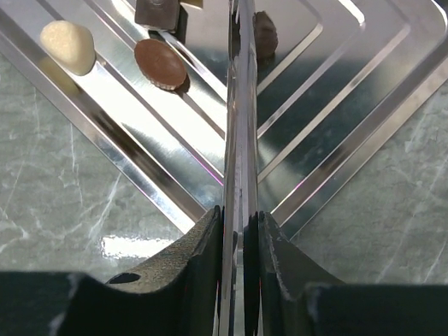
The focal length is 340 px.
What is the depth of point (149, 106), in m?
0.233
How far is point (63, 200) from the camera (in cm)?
23.3
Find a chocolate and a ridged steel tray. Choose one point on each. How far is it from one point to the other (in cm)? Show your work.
Chocolate: pixel (159, 64), depth ≈ 21.5 cm
Ridged steel tray: pixel (372, 39), depth ≈ 23.6 cm
Difference in the image plane ≈ 14.7 cm
Depth difference = 23.6 - 21.5 = 2.1 cm
Straight-line distance = √(difference in the image plane² + depth difference²) = √(14.7² + 2.1²) = 14.8 cm
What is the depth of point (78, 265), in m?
0.234
